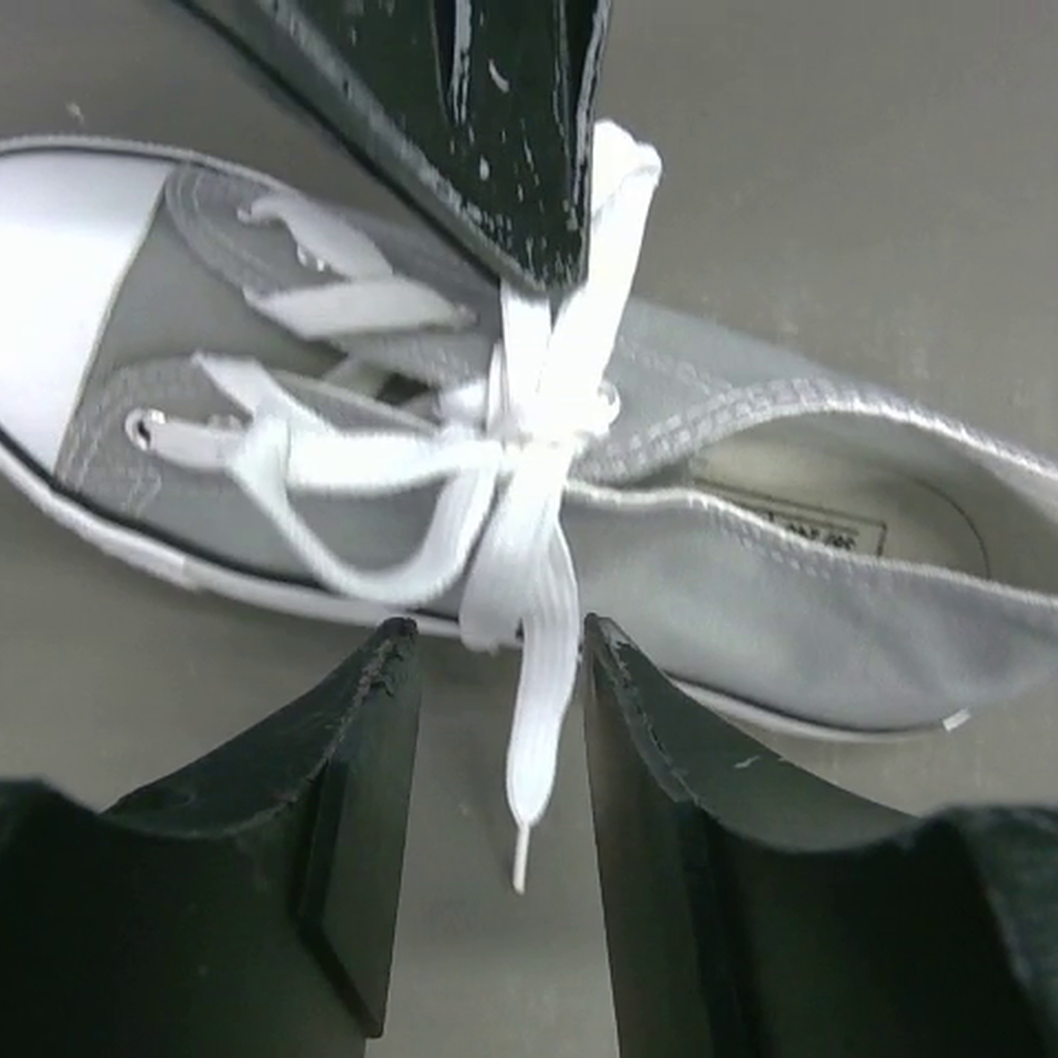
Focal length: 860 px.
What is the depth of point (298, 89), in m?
0.110
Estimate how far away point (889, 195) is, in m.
0.217
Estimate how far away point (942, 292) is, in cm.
21.4
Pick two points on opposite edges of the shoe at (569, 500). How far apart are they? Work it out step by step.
Actual span ≈ 22.1 cm
Edges: (55, 137), (901, 735)
Span in the image = √((901 - 55)² + (735 - 137)²) = 1036 px
